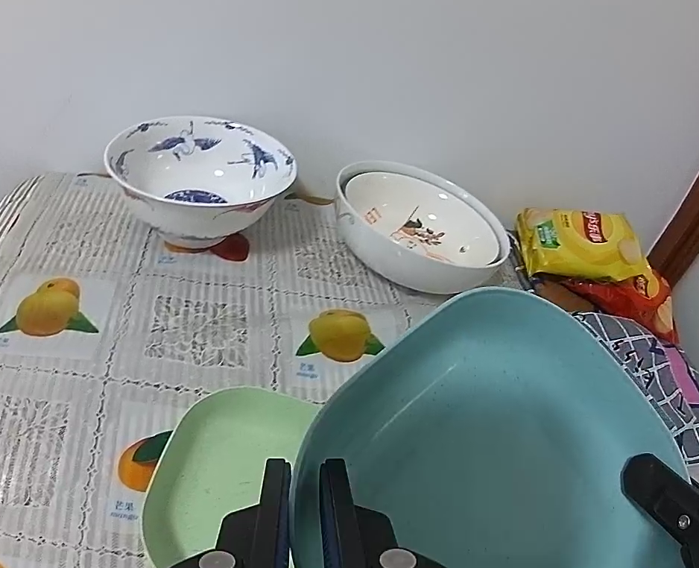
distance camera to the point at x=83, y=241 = 38.6 cm
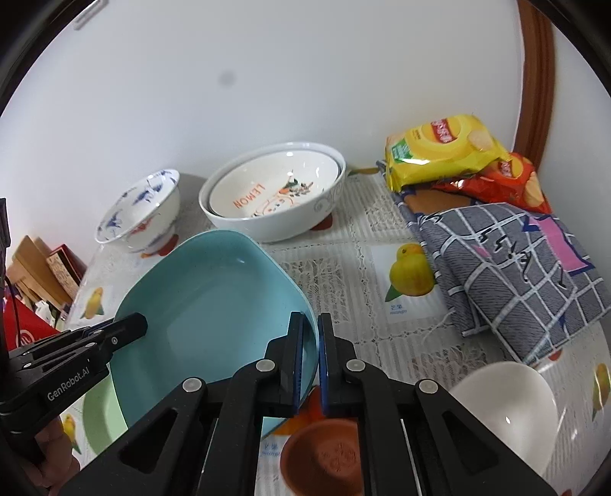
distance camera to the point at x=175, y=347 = 14.4 cm
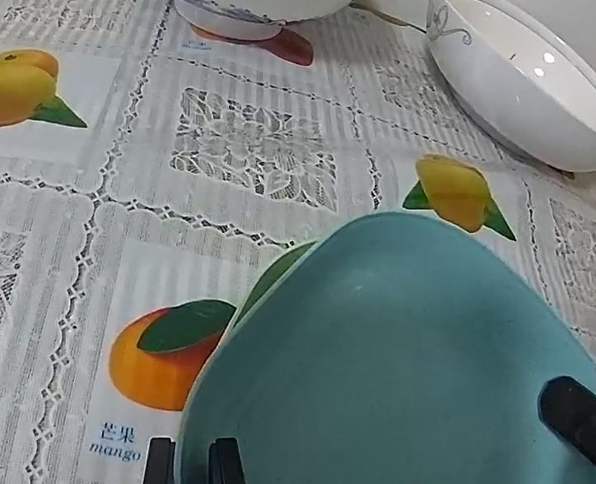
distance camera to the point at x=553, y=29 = 44.1 cm
